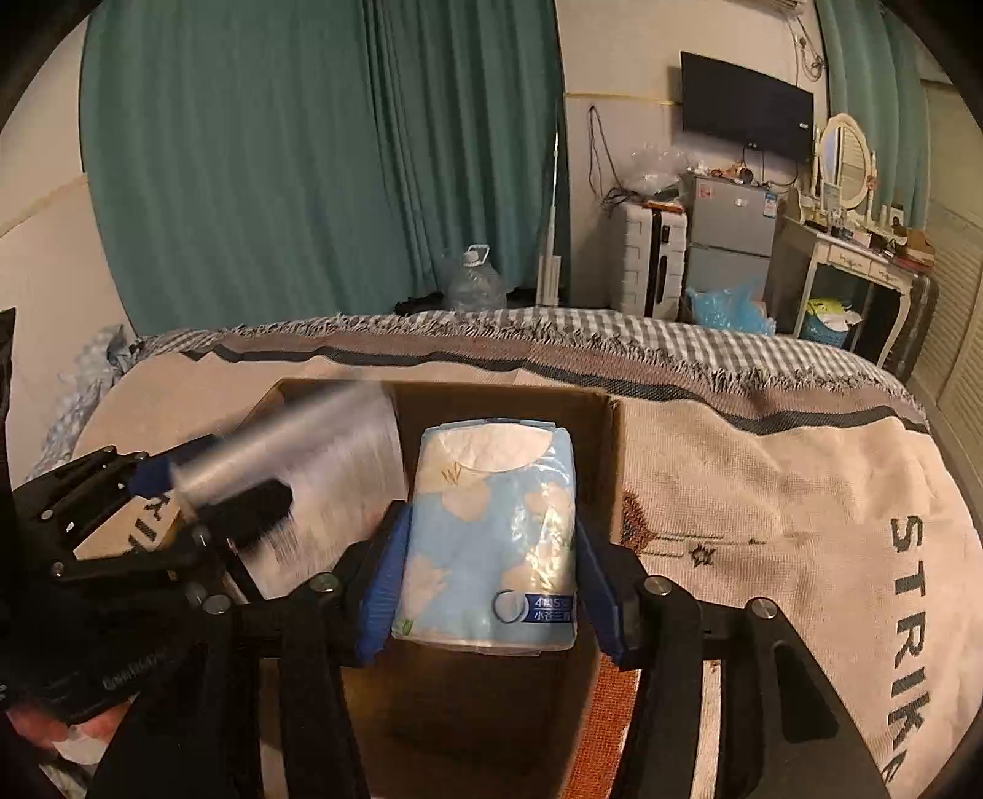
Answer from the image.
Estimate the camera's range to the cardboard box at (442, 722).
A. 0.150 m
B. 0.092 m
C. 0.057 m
A
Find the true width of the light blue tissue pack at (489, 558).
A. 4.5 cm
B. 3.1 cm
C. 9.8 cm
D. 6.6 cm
A
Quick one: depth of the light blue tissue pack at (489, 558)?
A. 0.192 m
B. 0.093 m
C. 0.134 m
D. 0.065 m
B
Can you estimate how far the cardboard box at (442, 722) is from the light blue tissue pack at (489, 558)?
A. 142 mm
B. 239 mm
A
